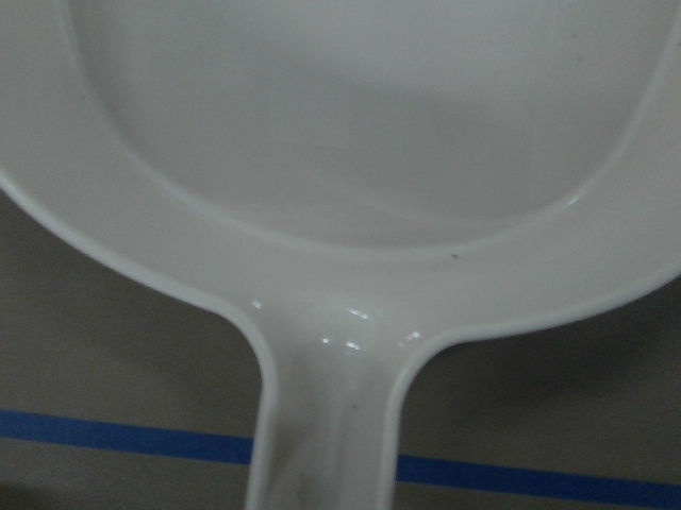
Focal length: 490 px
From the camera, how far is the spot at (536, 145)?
Looks like 6.6 inches.
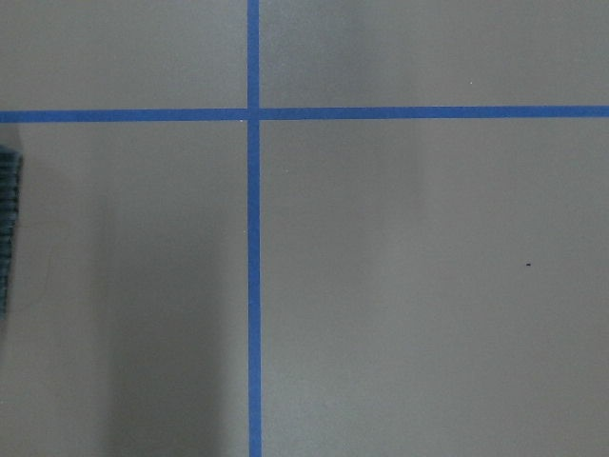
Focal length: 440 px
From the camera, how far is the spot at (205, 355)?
Looks like 14.1 inches.
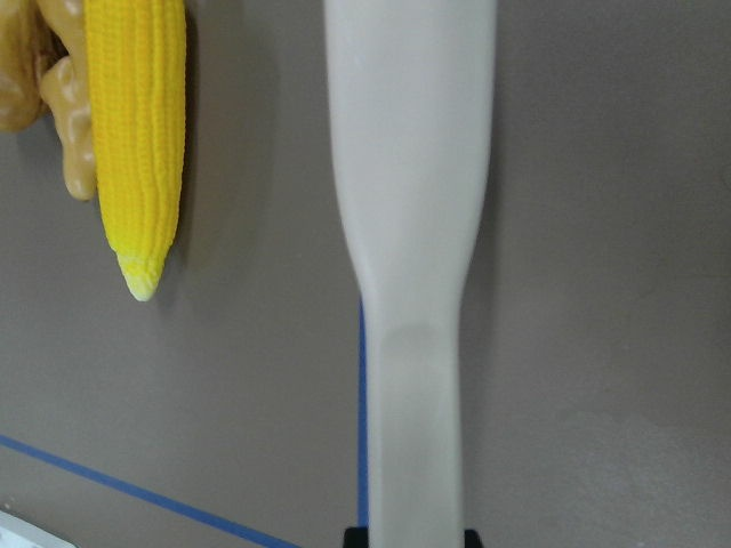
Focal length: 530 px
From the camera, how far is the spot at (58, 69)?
Looks like 12.3 inches.
